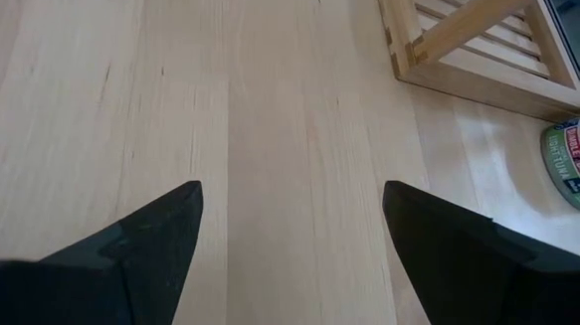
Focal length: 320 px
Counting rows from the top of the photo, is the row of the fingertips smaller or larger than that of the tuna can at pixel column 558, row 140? Larger.
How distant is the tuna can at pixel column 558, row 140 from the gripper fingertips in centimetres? 31.3 centimeters.
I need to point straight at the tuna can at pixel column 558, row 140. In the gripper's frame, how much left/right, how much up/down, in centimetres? Right 25.5 centimeters; down 4.0 centimeters.
